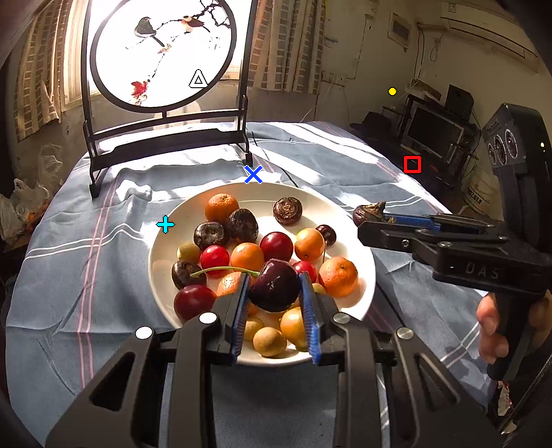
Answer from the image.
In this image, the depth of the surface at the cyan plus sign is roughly twenty-three centimetres.
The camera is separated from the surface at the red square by ninety-three centimetres.
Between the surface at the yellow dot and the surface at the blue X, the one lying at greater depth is the surface at the yellow dot.
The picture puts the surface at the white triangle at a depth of thirty-four centimetres.
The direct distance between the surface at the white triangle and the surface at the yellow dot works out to one hundred fifty-three centimetres.
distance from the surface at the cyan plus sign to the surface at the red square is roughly one hundred sixteen centimetres
